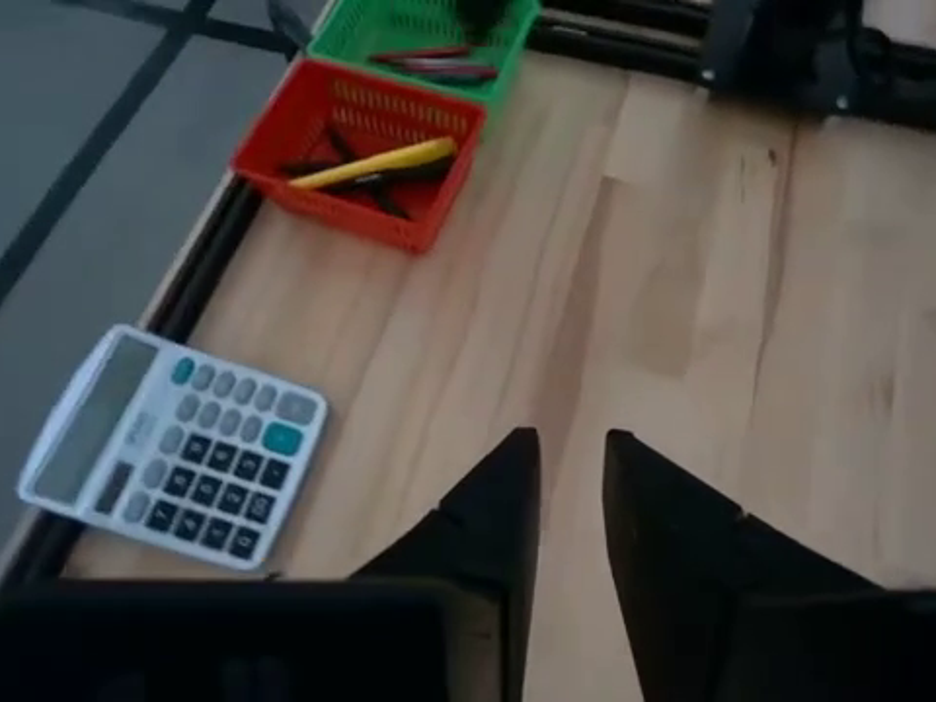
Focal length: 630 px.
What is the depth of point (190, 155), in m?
1.562
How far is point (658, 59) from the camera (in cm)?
53.0
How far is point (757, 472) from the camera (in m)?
0.405
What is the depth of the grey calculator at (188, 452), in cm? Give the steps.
Actual size ≈ 15.1 cm
Edges: (54, 406), (298, 490)
Apparent size = √((298 − 54)² + (490 − 406)²) = 258 px
Distance from the camera = focal length × actual size / apparent size = 630 × 15.1 / 258 = 36.9 cm
